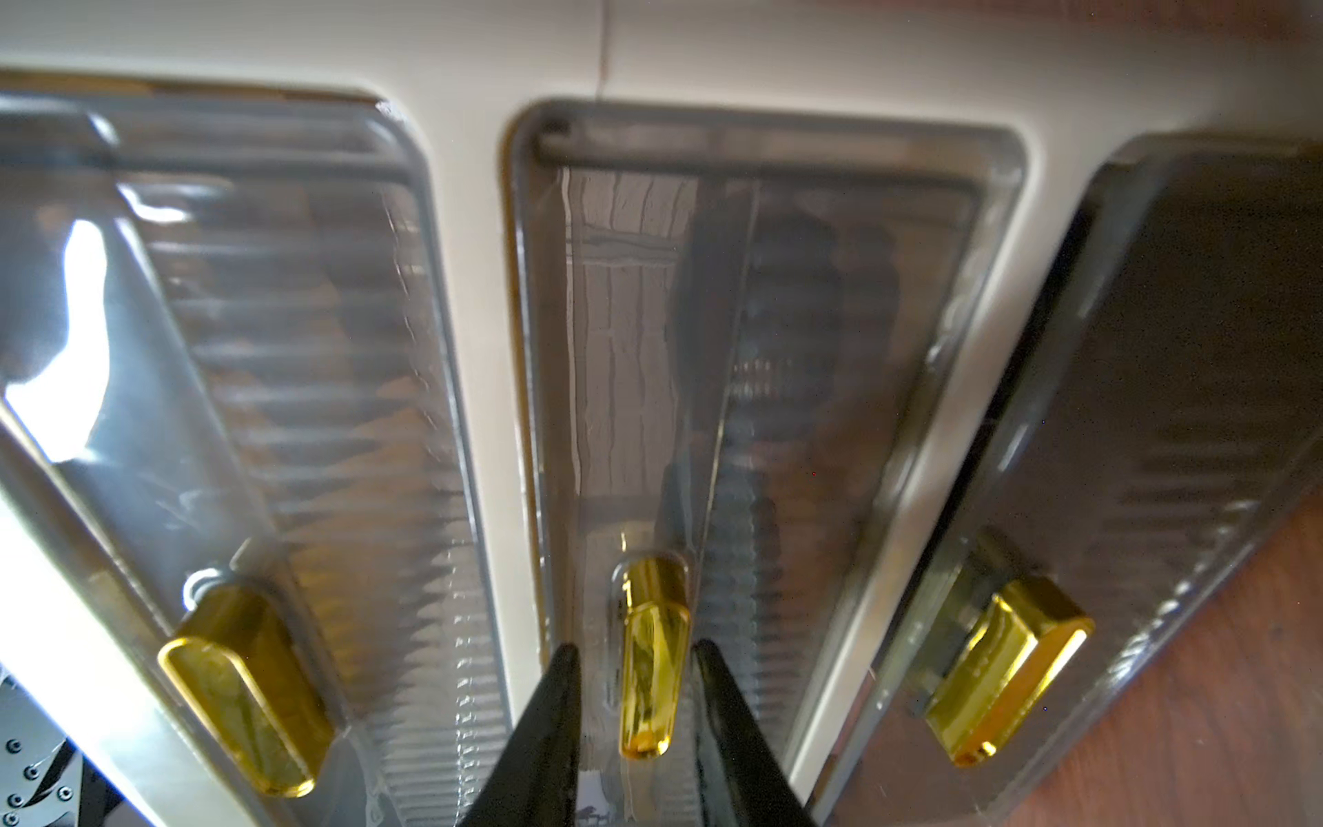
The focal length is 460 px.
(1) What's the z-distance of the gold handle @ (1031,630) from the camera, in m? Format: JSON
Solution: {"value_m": 0.091}
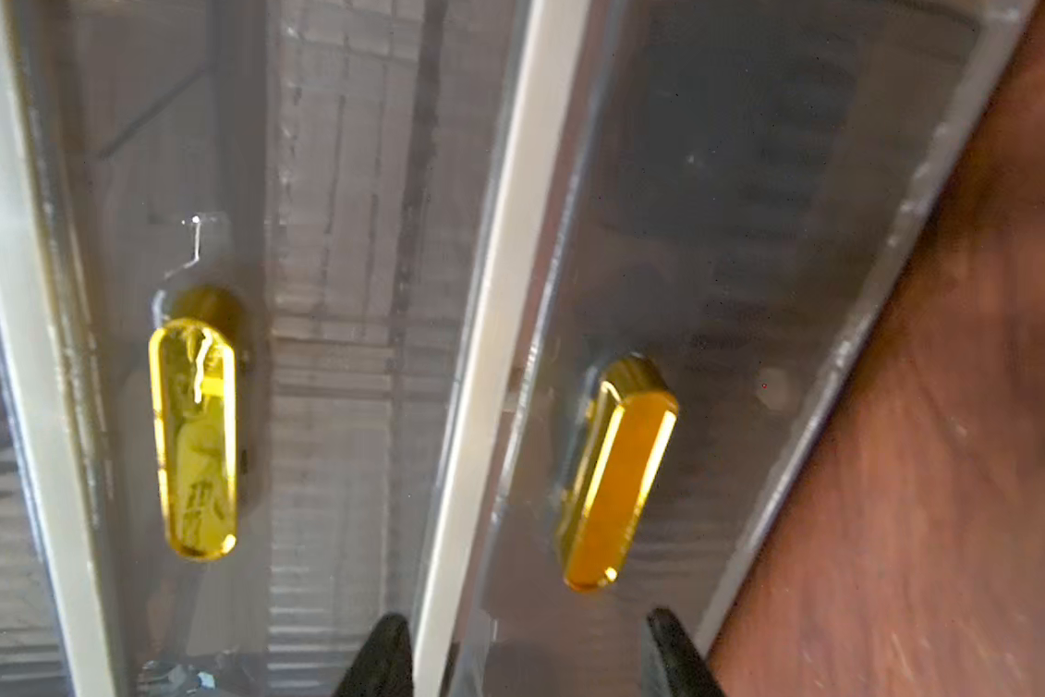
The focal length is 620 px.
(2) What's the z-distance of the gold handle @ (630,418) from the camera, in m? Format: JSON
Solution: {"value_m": 0.113}
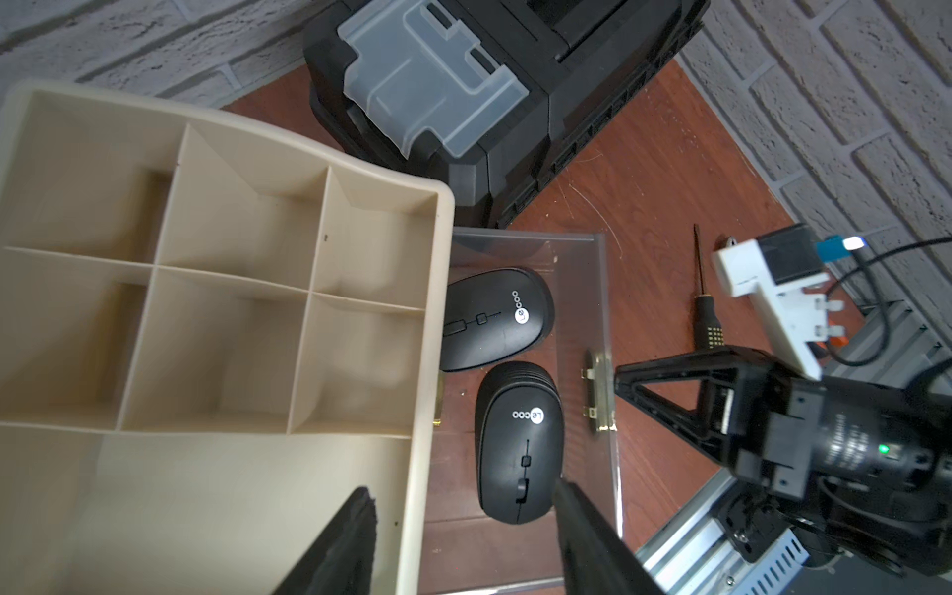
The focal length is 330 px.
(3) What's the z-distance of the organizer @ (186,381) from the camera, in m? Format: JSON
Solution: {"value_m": 0.143}
